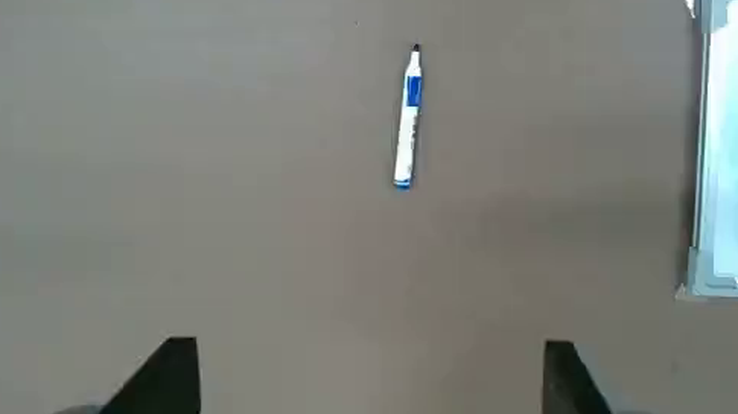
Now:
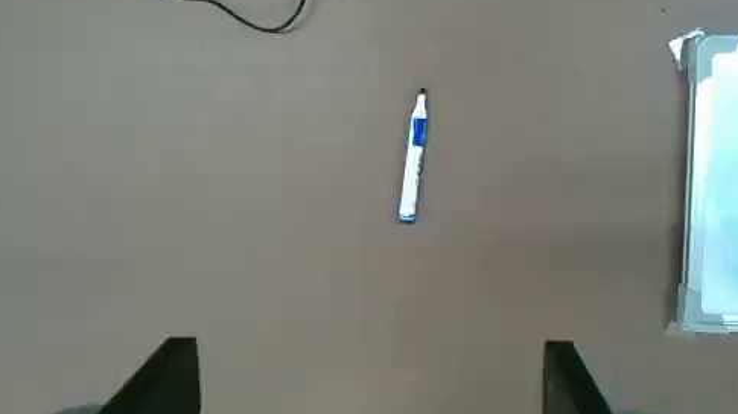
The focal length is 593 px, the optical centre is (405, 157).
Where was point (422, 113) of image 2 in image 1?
[416, 71]
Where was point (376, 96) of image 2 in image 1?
[367, 54]
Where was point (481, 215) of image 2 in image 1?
[481, 178]
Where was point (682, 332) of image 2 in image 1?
[692, 296]
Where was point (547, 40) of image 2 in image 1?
out of view
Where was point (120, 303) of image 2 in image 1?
[107, 277]
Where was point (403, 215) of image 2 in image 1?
[399, 180]
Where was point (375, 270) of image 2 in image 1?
[370, 238]
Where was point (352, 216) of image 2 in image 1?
[344, 182]
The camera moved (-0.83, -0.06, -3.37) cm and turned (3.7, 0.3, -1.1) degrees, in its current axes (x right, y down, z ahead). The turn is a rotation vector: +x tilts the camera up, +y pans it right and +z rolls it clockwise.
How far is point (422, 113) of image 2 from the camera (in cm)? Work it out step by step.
In image 1: (416, 71)
Lens distortion: small
Without the rotation = (416, 71) rotated by (-3.7, -0.3, 1.1) degrees = (414, 110)
Shift in x = 414 - 422 = -8 px, too small to triangulate
Depth by eye ≈ 59.5 cm
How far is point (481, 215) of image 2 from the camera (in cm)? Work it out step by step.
In image 1: (481, 178)
Lens distortion: small
Without the rotation = (481, 178) rotated by (-3.7, -0.3, 1.1) degrees = (477, 218)
Shift in x = 477 - 481 = -4 px, too small to triangulate
Depth by eye ≈ 60.5 cm
